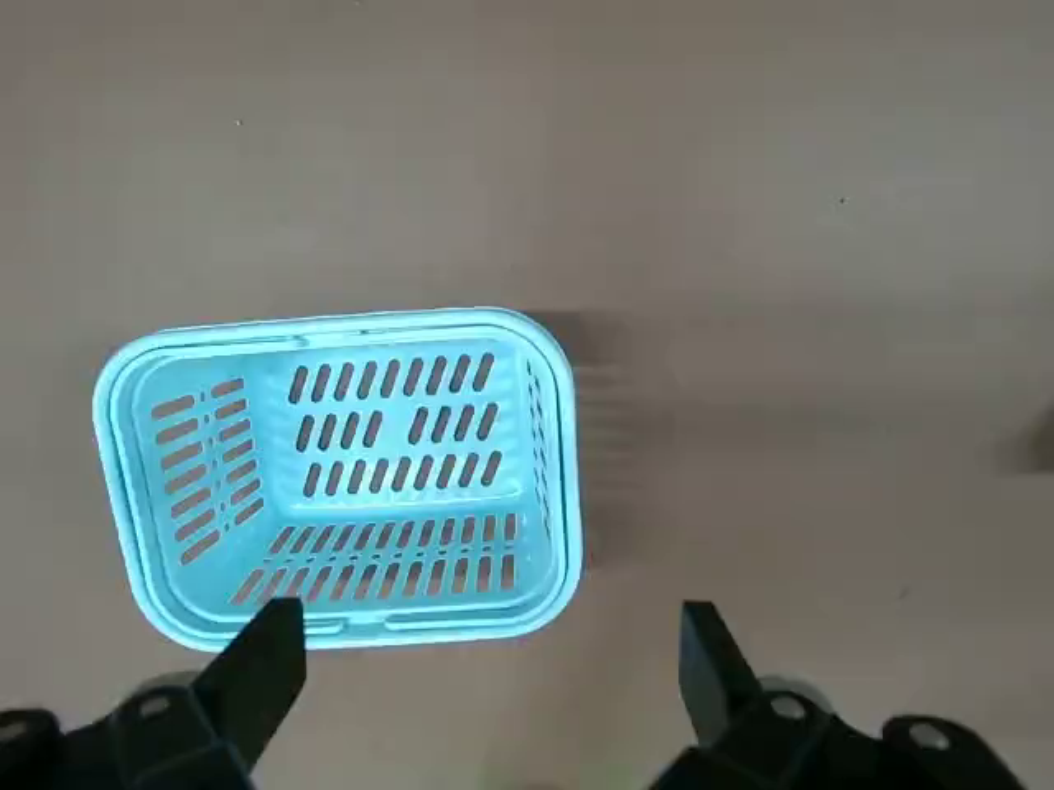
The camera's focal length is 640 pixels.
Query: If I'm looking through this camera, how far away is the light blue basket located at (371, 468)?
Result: 61.9 cm
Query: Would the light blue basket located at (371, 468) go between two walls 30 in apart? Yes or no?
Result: Yes
